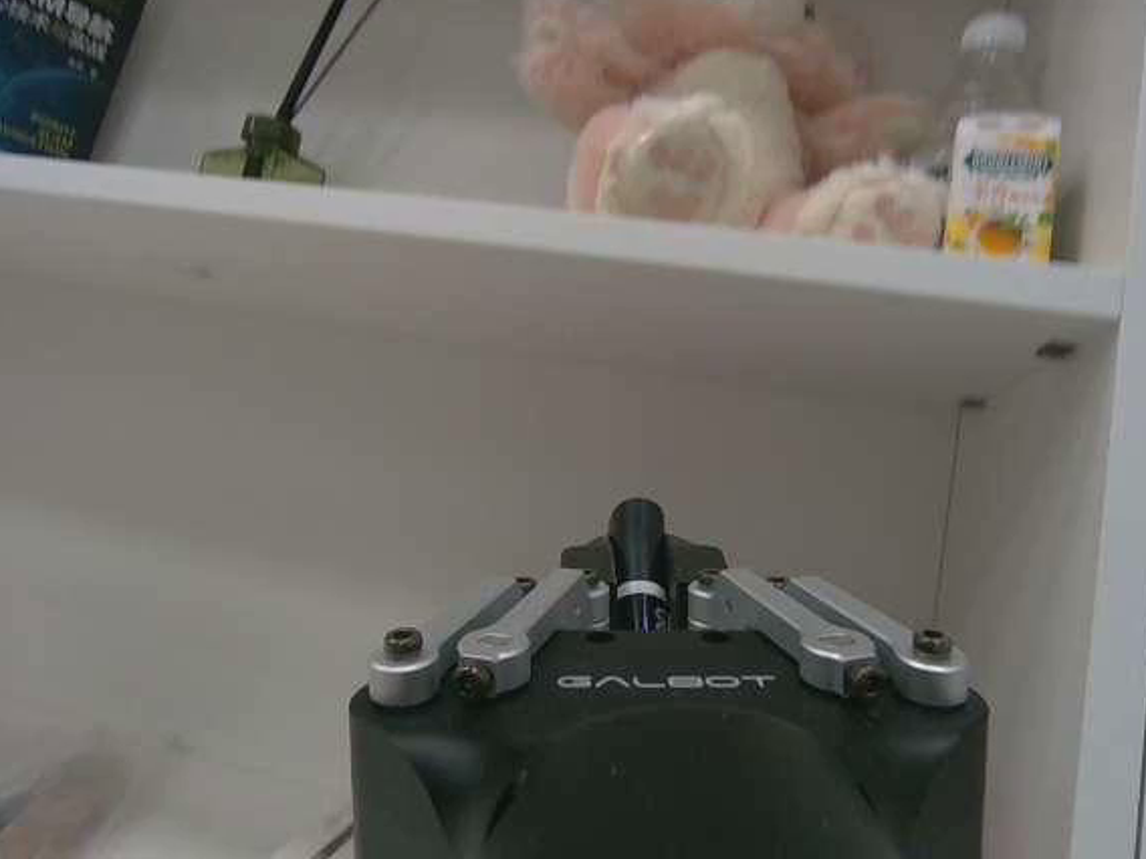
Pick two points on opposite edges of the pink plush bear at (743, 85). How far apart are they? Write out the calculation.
Real size ≈ 21.6 cm
Edge pixels: (519, 61), (916, 104)
Size in pixels = √((916 − 519)² + (104 − 61)²) = 399 px
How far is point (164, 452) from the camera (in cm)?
60.1
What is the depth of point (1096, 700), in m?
0.247
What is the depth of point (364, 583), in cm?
54.6
